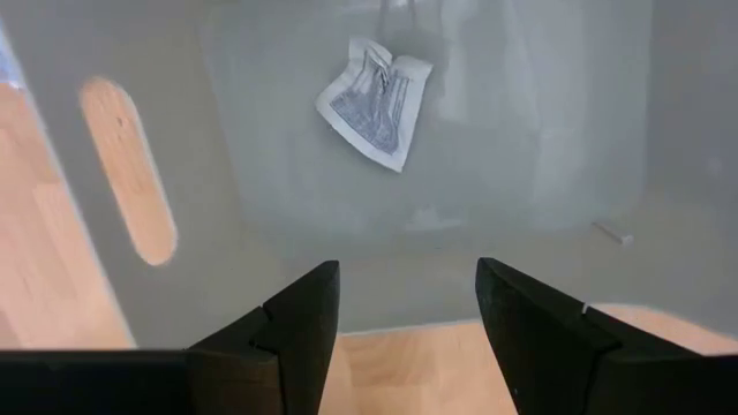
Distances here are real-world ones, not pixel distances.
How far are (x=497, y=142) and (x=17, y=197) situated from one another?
0.231 metres

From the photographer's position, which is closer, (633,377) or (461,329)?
(633,377)

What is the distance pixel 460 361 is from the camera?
192mm

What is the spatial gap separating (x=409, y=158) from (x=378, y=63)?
0.135 feet

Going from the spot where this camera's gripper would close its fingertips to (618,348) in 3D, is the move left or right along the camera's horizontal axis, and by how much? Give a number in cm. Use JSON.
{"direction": "right", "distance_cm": 2.8}

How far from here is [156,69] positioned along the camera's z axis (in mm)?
125

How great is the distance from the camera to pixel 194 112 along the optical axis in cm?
14.5

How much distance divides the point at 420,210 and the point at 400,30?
7.5 centimetres

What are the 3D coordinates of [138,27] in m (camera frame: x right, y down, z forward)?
(-0.074, -0.058, 0.119)

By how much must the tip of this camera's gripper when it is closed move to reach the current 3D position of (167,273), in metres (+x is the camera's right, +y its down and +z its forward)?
(-0.074, 0.002, 0.007)

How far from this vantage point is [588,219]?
164 millimetres

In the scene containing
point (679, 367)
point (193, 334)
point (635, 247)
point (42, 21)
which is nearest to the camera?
point (679, 367)

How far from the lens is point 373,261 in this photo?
175 millimetres

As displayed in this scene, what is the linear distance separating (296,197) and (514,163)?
9.7cm

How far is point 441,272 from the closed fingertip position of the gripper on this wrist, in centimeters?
5.3

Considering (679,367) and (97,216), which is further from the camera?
(97,216)

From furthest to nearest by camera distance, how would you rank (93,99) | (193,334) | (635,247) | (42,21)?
(93,99), (635,247), (193,334), (42,21)

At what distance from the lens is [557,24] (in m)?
0.144

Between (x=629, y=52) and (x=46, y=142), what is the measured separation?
0.194 m

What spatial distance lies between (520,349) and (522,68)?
0.115 meters

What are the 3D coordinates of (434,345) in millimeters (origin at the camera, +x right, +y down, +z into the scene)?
(33, 70, 191)

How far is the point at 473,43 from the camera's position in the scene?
0.486 ft

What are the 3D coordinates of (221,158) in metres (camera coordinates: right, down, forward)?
(-0.065, -0.022, 0.164)

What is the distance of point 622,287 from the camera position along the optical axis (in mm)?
127

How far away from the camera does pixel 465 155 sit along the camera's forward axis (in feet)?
0.526

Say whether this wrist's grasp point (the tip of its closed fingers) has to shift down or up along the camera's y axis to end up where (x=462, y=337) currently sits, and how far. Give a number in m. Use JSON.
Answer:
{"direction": "down", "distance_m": 0.046}

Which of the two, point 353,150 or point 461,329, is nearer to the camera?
point 353,150
